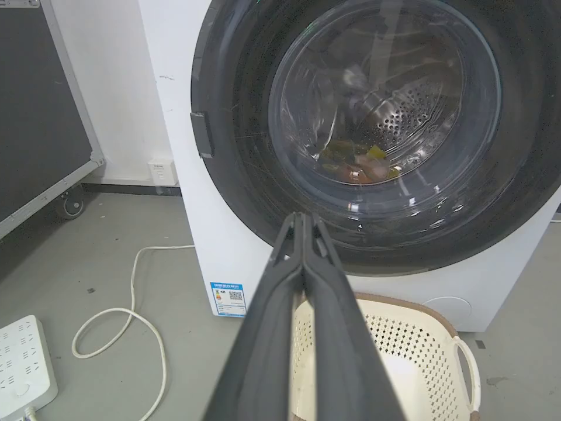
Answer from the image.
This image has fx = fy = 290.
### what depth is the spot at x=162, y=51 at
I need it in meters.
0.373

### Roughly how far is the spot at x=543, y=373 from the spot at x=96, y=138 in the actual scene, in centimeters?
148.0

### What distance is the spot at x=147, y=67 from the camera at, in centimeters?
92.2

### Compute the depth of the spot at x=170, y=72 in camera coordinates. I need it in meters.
0.386

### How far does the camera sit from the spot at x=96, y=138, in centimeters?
110.3

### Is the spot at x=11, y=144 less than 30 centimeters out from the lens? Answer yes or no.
No.

